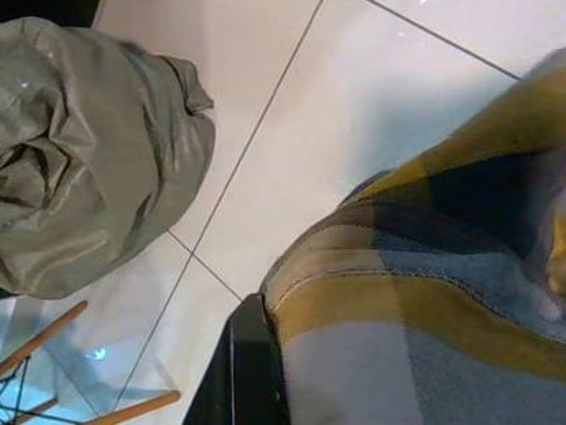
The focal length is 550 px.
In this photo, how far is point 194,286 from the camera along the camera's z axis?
1089mm

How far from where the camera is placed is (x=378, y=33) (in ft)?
2.811

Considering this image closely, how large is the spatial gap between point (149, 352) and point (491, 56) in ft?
2.844

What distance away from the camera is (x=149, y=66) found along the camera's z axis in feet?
3.071

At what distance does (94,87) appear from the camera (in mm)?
806

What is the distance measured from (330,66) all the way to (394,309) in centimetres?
85.2

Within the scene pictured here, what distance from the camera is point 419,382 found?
0.074 m

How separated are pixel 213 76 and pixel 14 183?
0.405 meters

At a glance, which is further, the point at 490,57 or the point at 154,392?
the point at 154,392

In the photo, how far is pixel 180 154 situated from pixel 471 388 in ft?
3.004

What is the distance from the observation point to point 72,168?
2.702 ft

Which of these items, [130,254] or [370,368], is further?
[130,254]

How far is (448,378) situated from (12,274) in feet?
3.399

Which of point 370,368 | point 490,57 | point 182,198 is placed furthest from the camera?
point 182,198

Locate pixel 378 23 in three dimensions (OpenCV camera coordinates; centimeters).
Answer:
(14.1, -28.3, 85.6)

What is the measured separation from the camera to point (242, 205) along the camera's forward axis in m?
1.009

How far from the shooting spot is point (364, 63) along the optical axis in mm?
871

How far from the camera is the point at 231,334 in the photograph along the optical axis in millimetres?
86

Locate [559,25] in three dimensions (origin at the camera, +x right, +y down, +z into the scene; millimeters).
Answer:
(348, -236, 745)

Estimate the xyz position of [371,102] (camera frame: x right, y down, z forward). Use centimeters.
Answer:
(13.4, -16.8, 87.0)

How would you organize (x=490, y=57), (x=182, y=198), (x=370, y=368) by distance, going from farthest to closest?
(x=182, y=198)
(x=490, y=57)
(x=370, y=368)

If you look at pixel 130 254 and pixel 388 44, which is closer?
pixel 388 44

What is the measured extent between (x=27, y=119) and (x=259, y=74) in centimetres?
39.7
